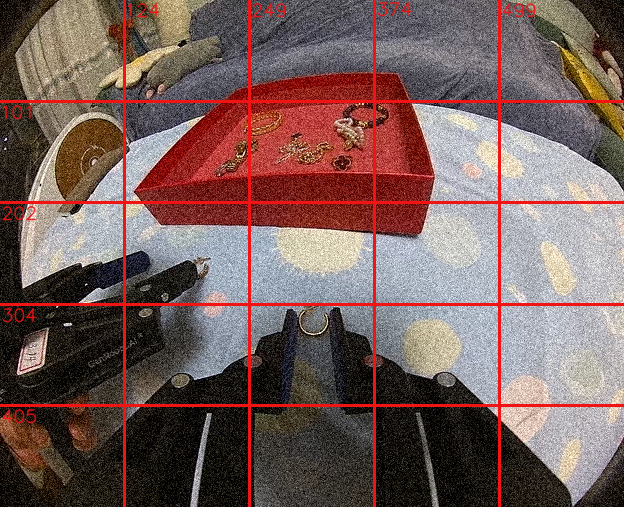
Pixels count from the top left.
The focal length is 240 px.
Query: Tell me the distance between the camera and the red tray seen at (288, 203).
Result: Estimated at 15.2 centimeters.
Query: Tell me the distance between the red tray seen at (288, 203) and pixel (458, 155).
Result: Just about 18.5 centimeters.
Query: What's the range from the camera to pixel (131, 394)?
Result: It's 11.4 centimeters away.
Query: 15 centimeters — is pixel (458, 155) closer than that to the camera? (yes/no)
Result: No
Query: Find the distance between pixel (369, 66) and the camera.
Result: Somewhere near 54.4 centimeters.
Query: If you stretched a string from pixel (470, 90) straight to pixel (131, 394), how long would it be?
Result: My estimate is 93.0 centimeters.
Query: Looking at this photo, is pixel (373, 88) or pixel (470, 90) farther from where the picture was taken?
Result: Pixel (470, 90), I'd say.
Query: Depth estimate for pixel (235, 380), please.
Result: Around 6.5 centimeters.
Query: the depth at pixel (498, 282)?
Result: About 12.4 centimeters.
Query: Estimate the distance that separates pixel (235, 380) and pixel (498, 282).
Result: Approximately 16.1 centimeters.
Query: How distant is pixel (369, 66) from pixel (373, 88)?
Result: They're about 45.0 centimeters apart.
